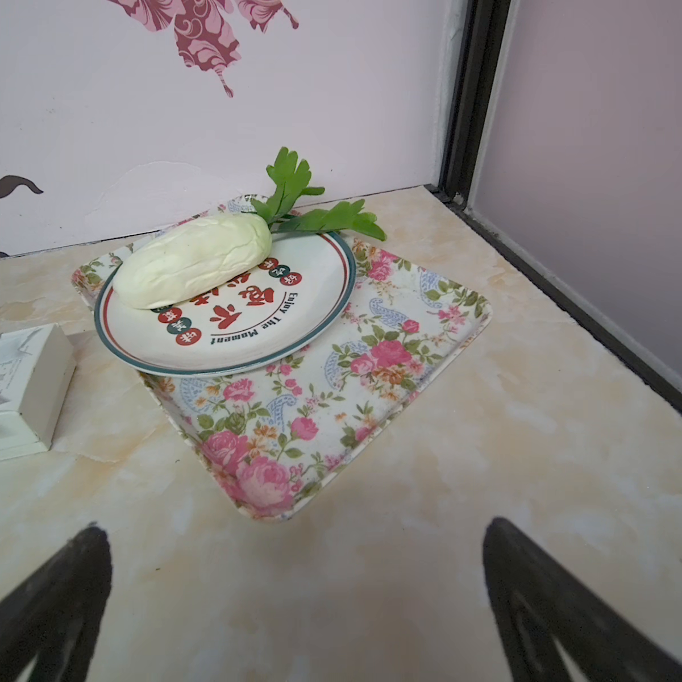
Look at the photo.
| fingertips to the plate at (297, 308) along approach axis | 21 cm |
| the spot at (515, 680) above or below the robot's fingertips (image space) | below |
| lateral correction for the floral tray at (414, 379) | right |
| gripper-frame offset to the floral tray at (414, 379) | 7 cm right; 5 cm down; 15 cm forward |
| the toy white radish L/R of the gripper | left |
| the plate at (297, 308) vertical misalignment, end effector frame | 3 cm down |
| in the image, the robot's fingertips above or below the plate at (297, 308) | below |
